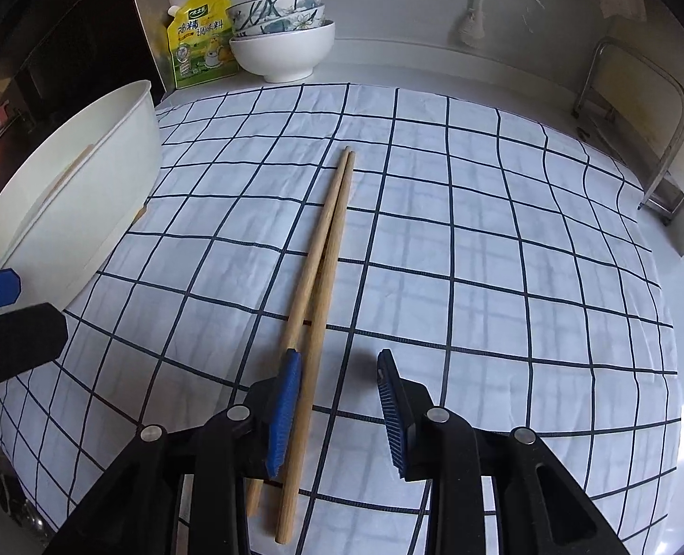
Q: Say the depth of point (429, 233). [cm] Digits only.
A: 16.5
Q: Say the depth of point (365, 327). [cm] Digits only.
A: 13.6
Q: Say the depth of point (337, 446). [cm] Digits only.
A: 10.7
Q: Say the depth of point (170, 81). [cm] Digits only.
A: 35.0
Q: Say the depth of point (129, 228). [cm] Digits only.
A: 18.4
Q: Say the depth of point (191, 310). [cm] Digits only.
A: 14.2
